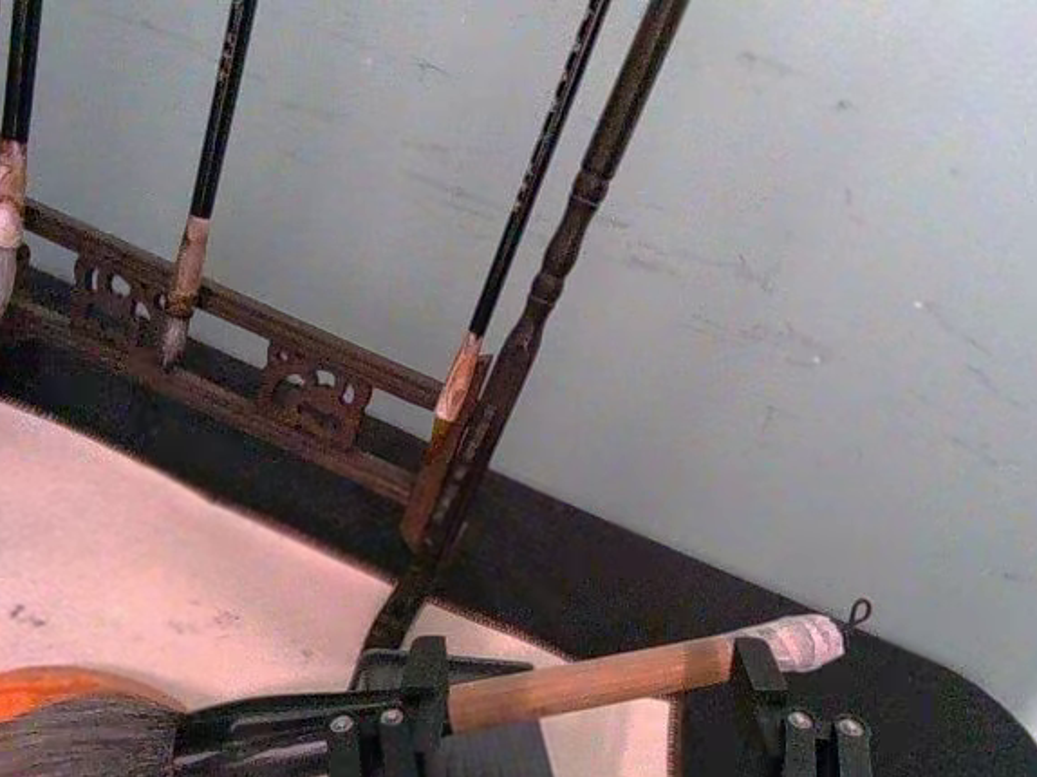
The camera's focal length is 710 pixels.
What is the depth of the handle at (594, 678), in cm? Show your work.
Real size ≈ 1.3 cm
Edge pixels: (591, 659), (600, 706)
Size in pixels = √((600 − 591)² + (706 − 659)²) = 48 px
Depth = focal length × real size ÷ size in pixels = 710 × 1.3 ÷ 48 = 19.2 cm
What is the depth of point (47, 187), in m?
0.472
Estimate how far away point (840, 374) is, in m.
0.433
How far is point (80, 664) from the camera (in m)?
0.246
